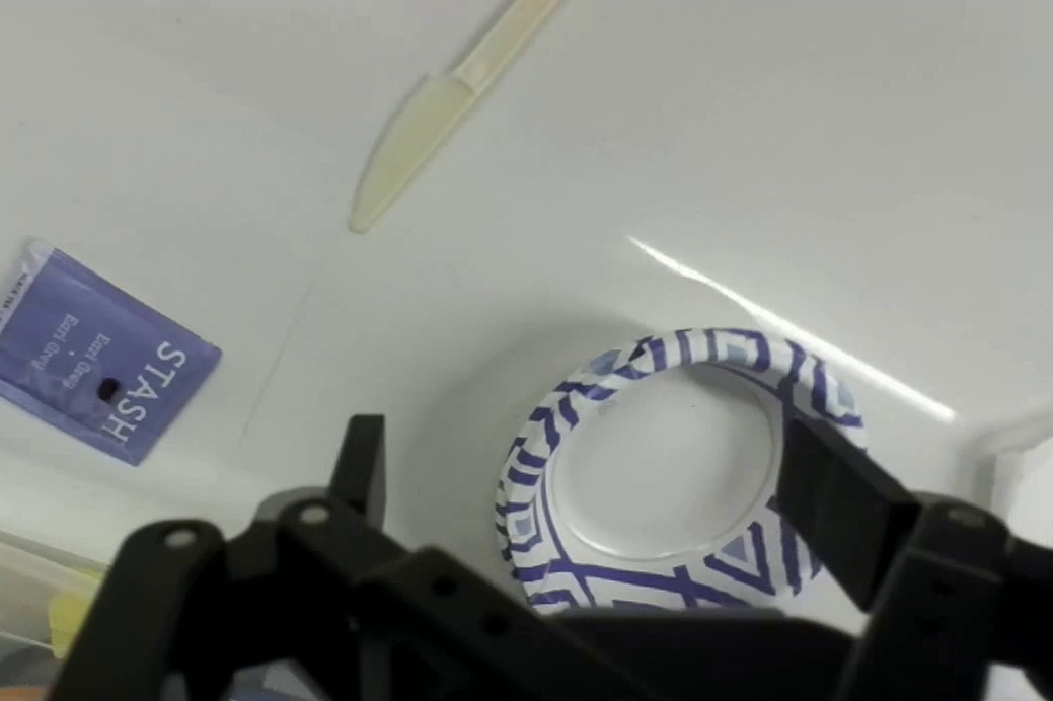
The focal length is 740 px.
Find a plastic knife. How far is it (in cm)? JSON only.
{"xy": [420, 131], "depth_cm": 27.3}
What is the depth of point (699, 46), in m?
0.268
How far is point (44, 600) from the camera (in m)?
0.332
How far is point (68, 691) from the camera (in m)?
0.081
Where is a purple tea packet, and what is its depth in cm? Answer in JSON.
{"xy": [97, 359], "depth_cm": 29.4}
